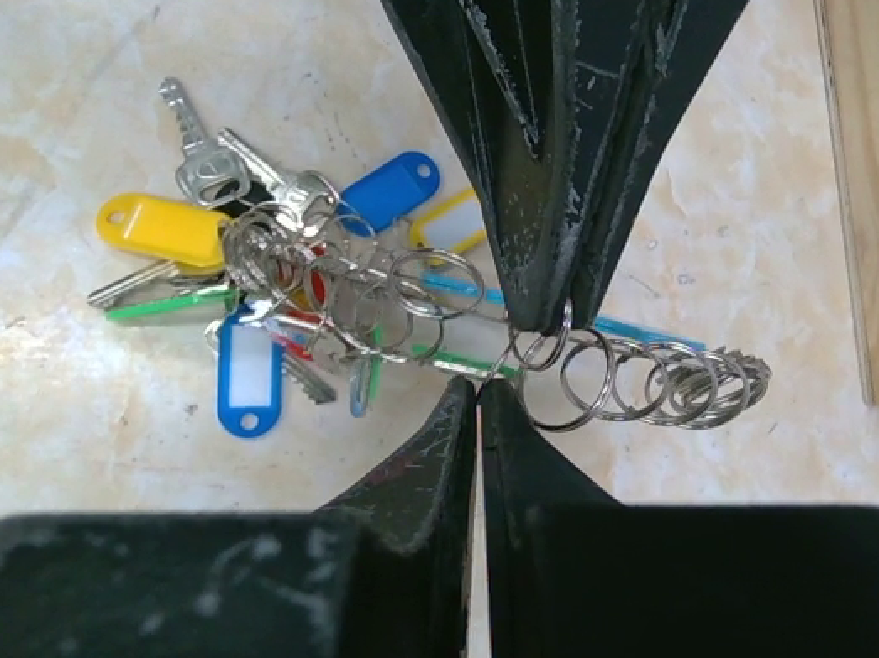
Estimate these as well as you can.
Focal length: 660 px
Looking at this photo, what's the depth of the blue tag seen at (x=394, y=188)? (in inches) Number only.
10.6

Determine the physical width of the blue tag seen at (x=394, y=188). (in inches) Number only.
0.9

